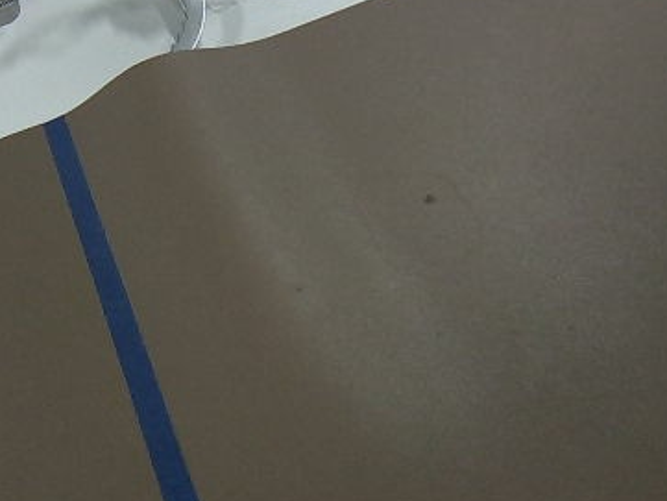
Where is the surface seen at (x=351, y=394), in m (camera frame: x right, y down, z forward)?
(0.006, 0.046, 0.276)

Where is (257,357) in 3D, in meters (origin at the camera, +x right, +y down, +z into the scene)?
(-0.026, 0.036, 0.287)

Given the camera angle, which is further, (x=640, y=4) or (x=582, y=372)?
(x=640, y=4)

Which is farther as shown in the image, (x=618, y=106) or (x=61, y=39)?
(x=61, y=39)

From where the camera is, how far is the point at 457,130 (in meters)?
0.341

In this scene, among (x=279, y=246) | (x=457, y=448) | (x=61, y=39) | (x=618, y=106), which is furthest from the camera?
(x=61, y=39)

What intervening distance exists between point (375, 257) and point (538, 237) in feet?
0.187

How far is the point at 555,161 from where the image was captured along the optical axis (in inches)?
12.87

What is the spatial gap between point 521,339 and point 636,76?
13.1 cm

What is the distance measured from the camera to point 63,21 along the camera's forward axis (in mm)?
583

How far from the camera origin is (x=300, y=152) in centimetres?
34.2

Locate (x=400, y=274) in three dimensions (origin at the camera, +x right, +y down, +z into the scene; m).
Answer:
(0.023, 0.008, 0.302)

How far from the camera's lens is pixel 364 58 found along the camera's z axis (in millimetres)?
371

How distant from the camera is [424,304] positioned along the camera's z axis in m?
0.294

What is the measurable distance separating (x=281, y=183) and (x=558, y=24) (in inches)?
5.47

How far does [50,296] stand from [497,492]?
0.563 ft

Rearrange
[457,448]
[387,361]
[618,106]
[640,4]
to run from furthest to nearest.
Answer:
1. [640,4]
2. [618,106]
3. [387,361]
4. [457,448]

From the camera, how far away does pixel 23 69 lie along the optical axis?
0.558m

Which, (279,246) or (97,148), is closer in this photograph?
(279,246)

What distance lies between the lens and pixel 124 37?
1.853ft

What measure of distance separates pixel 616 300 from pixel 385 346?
7.7 cm

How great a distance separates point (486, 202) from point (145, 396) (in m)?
0.140

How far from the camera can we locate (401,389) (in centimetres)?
27.6
